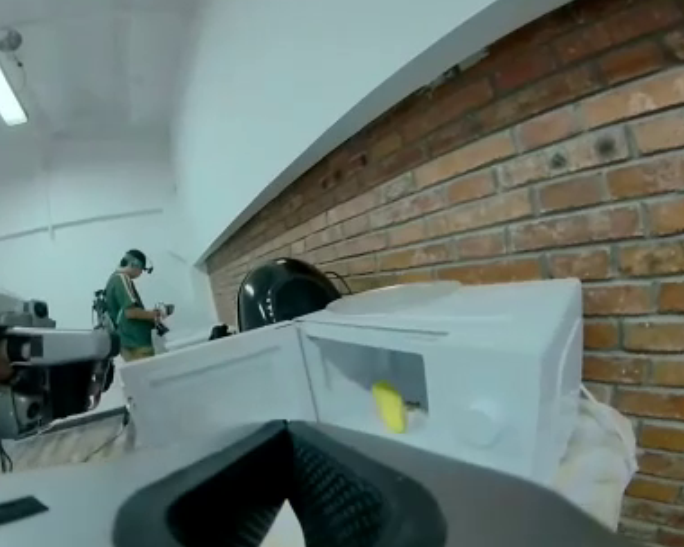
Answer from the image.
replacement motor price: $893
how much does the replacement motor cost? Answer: $893
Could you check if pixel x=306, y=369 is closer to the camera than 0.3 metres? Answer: No
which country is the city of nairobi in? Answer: kenya
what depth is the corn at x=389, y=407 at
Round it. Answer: ~0.50 metres
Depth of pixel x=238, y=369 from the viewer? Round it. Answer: ~0.48 metres
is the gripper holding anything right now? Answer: nothing that i can see
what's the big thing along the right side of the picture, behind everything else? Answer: it's a brick wall with reddish-orange bricks.
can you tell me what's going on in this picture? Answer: a gripper camera is facing an open white microwave with a yellow object inside, next to a brick wall, while a person in a green shirt and dark cap stands in the background.
